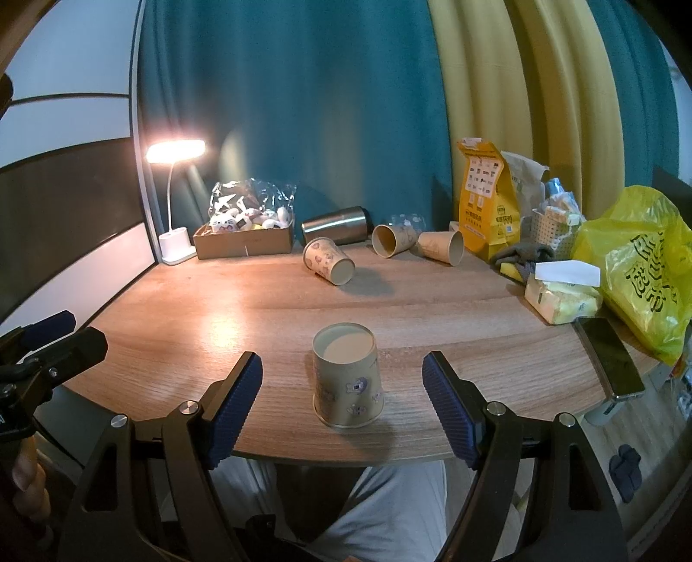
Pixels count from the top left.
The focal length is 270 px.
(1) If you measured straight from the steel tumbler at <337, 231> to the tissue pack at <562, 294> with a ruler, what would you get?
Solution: About 48.6 cm
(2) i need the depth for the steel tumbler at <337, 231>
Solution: About 61.8 cm
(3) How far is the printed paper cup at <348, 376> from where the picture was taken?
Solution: About 20.0 cm
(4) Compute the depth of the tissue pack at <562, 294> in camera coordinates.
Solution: About 29.6 cm
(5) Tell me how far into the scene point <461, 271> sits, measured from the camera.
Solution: About 48.6 cm
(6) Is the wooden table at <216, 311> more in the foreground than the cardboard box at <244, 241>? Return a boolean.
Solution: True
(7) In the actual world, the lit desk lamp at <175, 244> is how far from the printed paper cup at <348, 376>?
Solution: About 64.6 cm
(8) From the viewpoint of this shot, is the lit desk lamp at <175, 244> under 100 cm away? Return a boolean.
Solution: True
